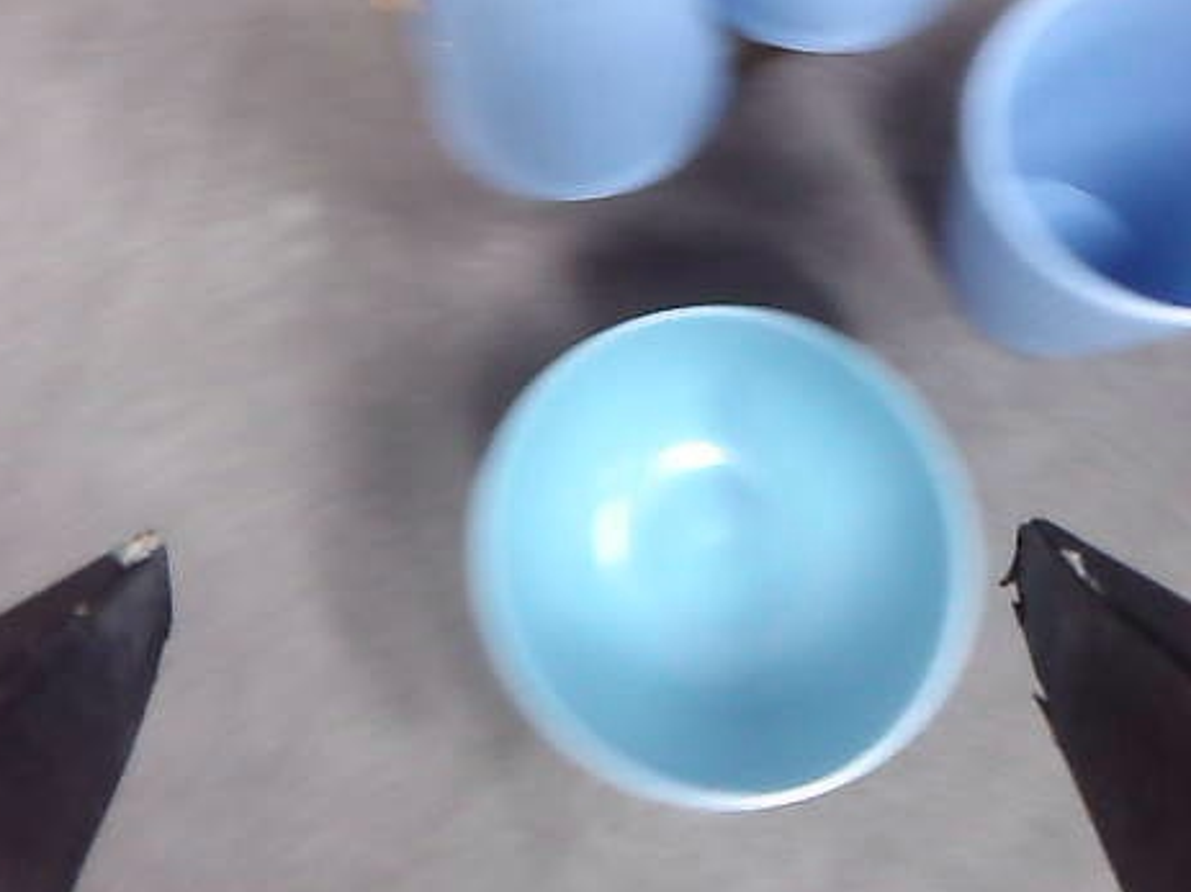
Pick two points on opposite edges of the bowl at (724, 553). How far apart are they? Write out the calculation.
True span ≈ 11.4 cm
Opposite edges: (707, 306), (740, 811)
Span in the image = √((740 - 707)² + (811 - 306)²) = 506 px
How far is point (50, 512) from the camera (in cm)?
31.0
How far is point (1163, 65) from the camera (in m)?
0.284
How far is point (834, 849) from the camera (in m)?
0.319
